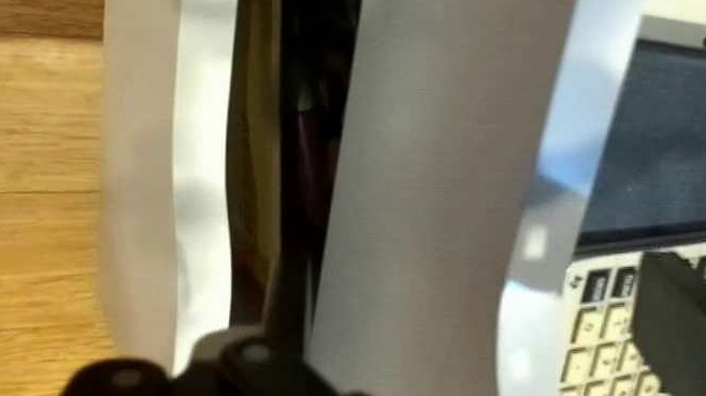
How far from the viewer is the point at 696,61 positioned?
0.222 m

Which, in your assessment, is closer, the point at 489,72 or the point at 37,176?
the point at 489,72

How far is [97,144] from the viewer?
0.681 metres

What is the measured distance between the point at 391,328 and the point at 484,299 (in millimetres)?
44

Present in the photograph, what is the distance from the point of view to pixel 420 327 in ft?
0.627

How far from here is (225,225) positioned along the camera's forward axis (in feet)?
0.774

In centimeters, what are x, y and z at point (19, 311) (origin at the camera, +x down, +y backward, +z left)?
(10.4, -71.0, 30.5)

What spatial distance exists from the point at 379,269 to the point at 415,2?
0.070 meters

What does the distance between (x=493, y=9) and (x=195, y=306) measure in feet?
0.415

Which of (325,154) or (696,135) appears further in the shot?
(325,154)

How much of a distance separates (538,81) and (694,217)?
0.118m

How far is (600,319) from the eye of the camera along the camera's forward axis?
22.8cm

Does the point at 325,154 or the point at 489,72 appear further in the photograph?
the point at 325,154

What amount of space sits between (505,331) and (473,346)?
0.037ft

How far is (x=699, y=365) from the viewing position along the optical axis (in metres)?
0.138

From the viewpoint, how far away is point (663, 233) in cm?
23.7

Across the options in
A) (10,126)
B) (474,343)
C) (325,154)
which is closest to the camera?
(474,343)

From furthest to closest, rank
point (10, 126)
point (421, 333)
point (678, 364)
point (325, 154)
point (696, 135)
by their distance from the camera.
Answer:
point (10, 126), point (325, 154), point (696, 135), point (421, 333), point (678, 364)

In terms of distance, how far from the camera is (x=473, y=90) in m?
0.168

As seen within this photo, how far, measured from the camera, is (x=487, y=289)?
0.544 ft

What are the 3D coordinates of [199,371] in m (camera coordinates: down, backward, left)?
(0.027, -0.123, 0.024)

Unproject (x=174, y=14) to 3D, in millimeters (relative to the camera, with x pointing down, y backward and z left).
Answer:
(-52, -222, 51)
